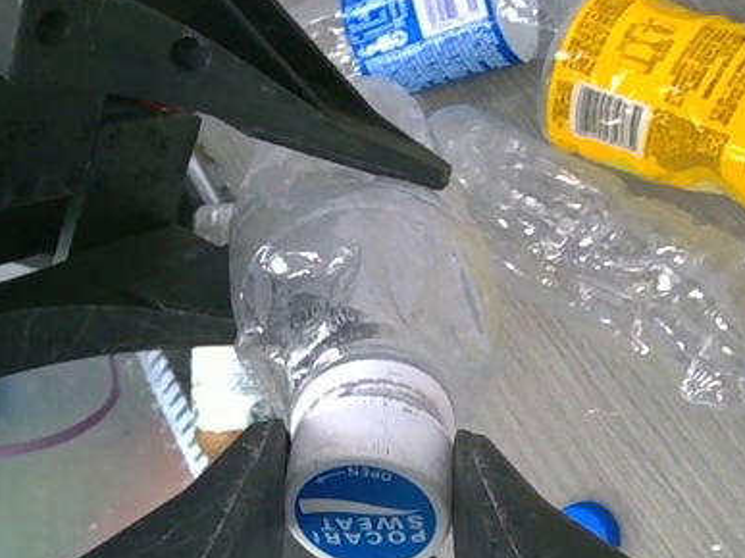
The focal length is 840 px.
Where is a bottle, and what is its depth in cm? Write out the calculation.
Position in the image: (638, 270)
Edges: (612, 331), (689, 216)
Span in pixels = sqrt((689 - 612)^2 + (331 - 216)^2) = 138 px
Real span: about 5.2 cm
Depth = focal length * real span / span in pixels = 840 * 5.2 / 138 = 31.7 cm
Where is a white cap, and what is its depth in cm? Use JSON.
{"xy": [372, 414], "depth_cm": 13.6}
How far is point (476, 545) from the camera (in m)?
0.106
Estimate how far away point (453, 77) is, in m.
0.394
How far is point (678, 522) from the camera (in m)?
0.354
